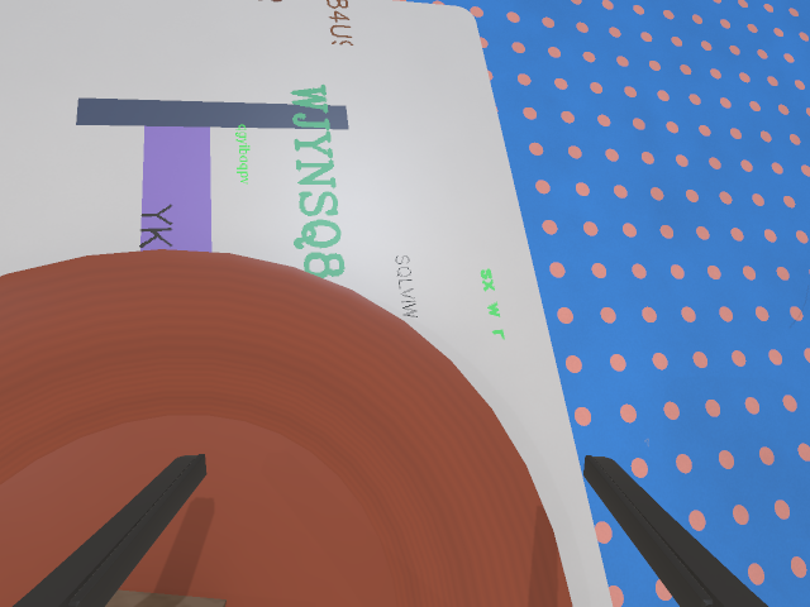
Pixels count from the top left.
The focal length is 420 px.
Q: Which is closer to your fingertips, the spot at (549,28) or the spot at (556,397)?
A: The spot at (556,397) is nearest.
Q: How should the TCP move, along its own three axes, to reach the spot at (572,569), in centimeters?
A: Move the gripper 5.3 centimeters to the right, 4.9 centimeters down and 2.2 centimeters forward.
